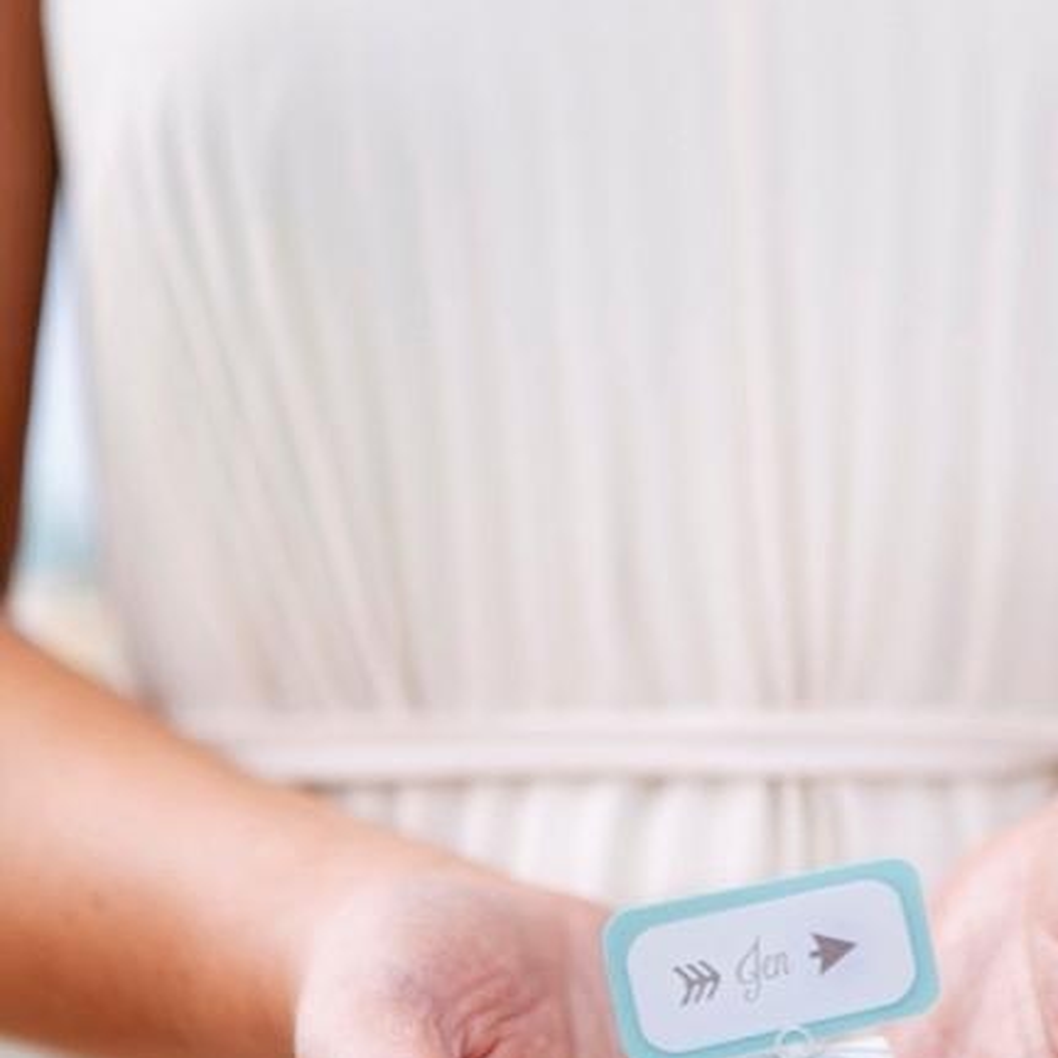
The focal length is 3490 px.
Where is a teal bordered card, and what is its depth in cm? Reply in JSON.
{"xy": [769, 963], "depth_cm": 67.0}
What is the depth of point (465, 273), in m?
0.757
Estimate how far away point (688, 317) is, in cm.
76.1
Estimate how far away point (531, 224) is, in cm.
75.7
